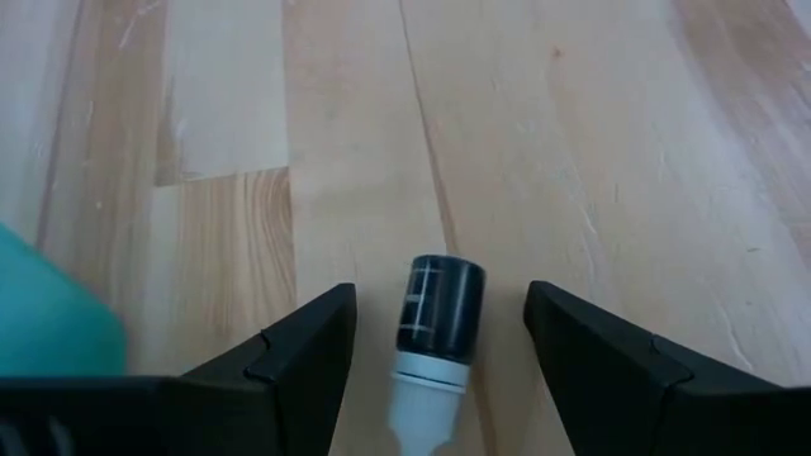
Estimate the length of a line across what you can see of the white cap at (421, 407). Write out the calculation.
Actual span ≈ 1.4 cm
Endpoints: (391, 401), (456, 414)
Span in pixels = √((456 − 391)² + (414 − 401)²) = 66 px
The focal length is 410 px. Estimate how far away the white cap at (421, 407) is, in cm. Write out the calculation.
Depth = focal length × actual span ÷ span in pixels = 410 × 1.4 ÷ 66 = 8.7 cm
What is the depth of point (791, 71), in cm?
11.1
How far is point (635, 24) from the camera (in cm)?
11.7
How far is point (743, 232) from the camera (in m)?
0.100
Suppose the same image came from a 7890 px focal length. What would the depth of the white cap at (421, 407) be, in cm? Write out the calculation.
Depth = focal length × actual span ÷ span in pixels = 7890 × 1.4 ÷ 66 = 167.4 cm
